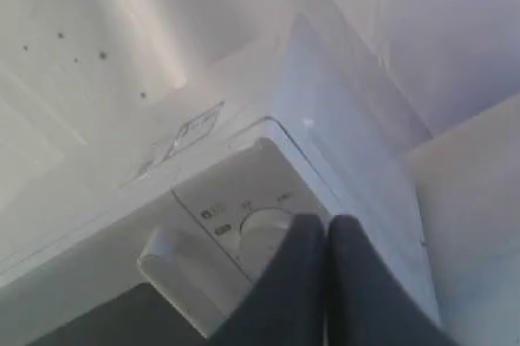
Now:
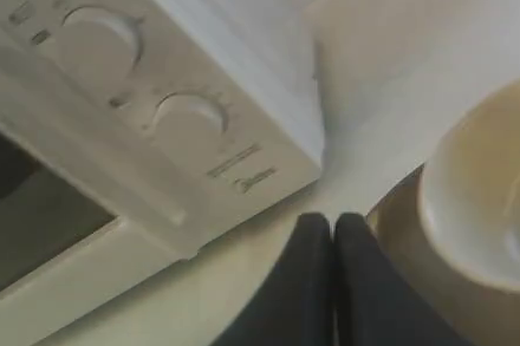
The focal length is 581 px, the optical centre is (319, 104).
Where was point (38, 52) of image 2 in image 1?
[219, 241]
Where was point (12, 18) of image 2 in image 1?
[204, 213]
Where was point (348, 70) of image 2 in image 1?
[455, 235]
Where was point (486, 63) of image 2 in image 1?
out of view
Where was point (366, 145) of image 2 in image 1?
[486, 330]
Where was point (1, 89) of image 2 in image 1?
[186, 272]
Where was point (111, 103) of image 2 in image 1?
hidden
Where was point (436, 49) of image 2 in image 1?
out of view
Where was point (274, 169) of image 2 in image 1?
out of view
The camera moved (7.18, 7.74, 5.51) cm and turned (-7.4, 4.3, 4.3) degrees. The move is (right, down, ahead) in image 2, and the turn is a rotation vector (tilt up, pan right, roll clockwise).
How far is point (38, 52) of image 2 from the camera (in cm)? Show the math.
In image 1: (219, 241)
Lens distortion: small
With the camera's turn undone = (219, 241) rotated by (7.4, -4.3, -4.3) degrees = (184, 174)
Disparity in x = 184 − 38 = 146 px
Pixels from centre = 184 − 319 = -135 px
Depth = (focal length × move right − pixels from centre × move ahead) ÷ disparity = (581 × 7.18 − (-135) × 5.51) ÷ 146 = (4171.58 − (-743.85)) ÷ 146 = 4915.43 ÷ 146 = 33.7 cm
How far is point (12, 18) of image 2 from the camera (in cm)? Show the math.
In image 1: (204, 213)
Lens distortion: small
With the camera's turn undone = (204, 213) rotated by (7.4, -4.3, -4.3) degrees = (166, 148)
Disparity in x = 166 − 12 = 154 px
Pixels from centre = 166 − 319 = -153 px
Depth = (focal length × move right − pixels from centre × move ahead) ÷ disparity = (581 × 7.18 − (-153) × 5.51) ÷ 154 = (4171.58 − (-843.03)) ÷ 154 = 5014.61 ÷ 154 = 32.6 cm
